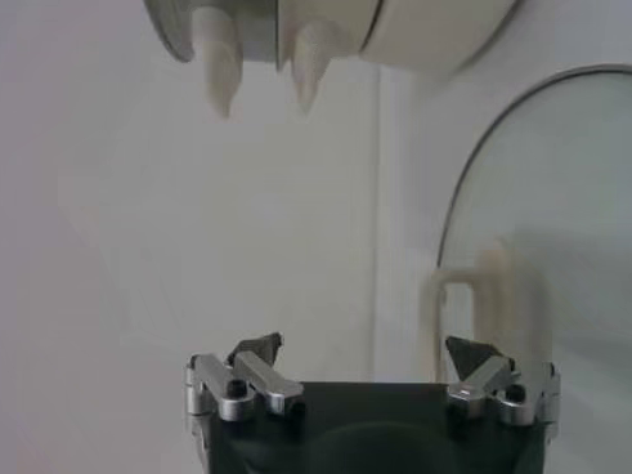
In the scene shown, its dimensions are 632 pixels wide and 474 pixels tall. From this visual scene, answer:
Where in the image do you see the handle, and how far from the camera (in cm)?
[462, 309], 32.3 cm

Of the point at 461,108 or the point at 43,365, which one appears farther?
the point at 43,365

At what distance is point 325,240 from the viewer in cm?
59.2

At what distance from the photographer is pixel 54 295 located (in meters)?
0.566

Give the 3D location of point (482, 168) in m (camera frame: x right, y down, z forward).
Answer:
(0.119, -0.049, 0.295)

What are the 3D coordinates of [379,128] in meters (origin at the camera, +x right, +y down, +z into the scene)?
(0.087, -0.149, 0.576)

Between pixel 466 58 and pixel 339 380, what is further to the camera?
pixel 339 380

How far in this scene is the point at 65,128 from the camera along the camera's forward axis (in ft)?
1.851

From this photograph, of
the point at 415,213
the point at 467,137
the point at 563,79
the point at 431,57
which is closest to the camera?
the point at 563,79

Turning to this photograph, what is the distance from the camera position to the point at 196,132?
0.578 metres

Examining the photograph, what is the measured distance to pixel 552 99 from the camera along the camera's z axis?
21.7 cm

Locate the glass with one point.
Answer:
(617, 259)

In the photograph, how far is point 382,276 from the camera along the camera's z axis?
1.807 feet

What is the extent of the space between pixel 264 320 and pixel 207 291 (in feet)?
0.279

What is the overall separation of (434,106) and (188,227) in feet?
1.168

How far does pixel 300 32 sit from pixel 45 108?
1.492 feet

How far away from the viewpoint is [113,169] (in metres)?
0.570

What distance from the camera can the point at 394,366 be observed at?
50.0 cm

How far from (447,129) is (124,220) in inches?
16.84
